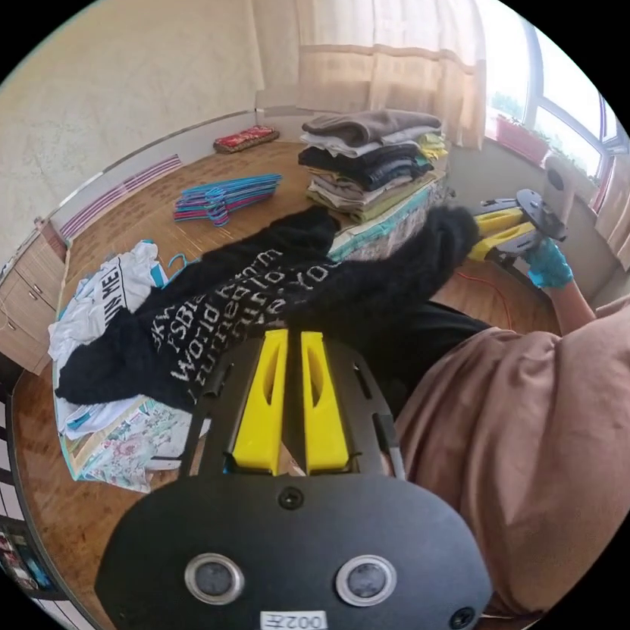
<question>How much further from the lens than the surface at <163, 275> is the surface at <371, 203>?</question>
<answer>11.5 cm.</answer>
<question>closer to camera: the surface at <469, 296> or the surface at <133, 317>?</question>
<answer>The surface at <133, 317>.</answer>
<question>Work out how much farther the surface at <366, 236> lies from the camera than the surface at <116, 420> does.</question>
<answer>38.3 cm.</answer>
